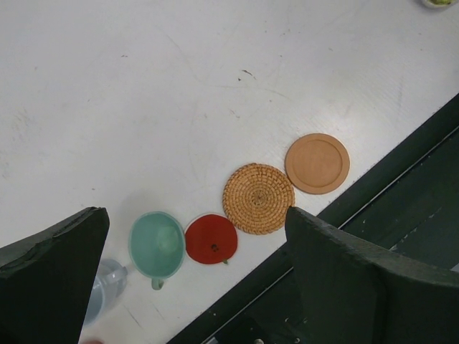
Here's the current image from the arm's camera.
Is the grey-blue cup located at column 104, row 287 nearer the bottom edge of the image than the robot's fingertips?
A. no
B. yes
B. yes
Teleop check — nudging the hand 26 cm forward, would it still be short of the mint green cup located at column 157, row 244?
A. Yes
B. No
B. No
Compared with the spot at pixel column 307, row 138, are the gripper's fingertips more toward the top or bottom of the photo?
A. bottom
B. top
A. bottom
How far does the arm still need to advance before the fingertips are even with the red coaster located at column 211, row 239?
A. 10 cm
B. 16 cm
B. 16 cm
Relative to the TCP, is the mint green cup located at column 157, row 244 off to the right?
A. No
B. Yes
A. No
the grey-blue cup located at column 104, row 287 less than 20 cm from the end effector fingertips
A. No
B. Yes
A. No
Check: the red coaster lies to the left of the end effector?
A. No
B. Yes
A. No
